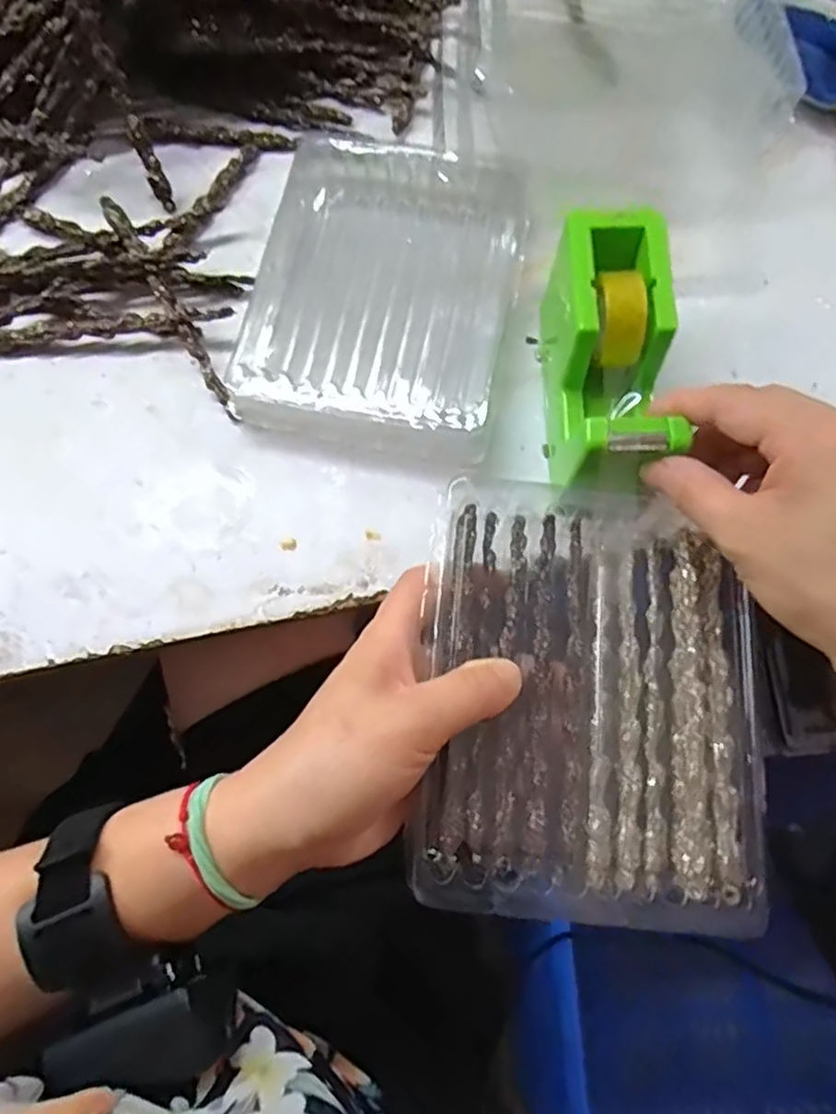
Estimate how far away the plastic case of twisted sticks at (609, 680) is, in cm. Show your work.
Edge pixels: (594, 492), (591, 924)
Real span ≈ 18.9 cm
Span in the image = sqrt((594 - 591)^2 + (924 - 492)^2) = 432 px
Focal length ≈ 650 px
Depth = focal length * real span / span in the image = 650 * 18.9 / 432 = 28.4 cm
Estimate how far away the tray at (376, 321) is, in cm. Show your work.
Edge pixels: (415, 147), (352, 447)
Real span ≈ 17.5 cm
Span in the image = sqrt((415 - 352)^2 + (447 - 147)^2) = 307 px
Depth = focal length * real span / span in the image = 650 * 17.5 / 307 = 37.1 cm
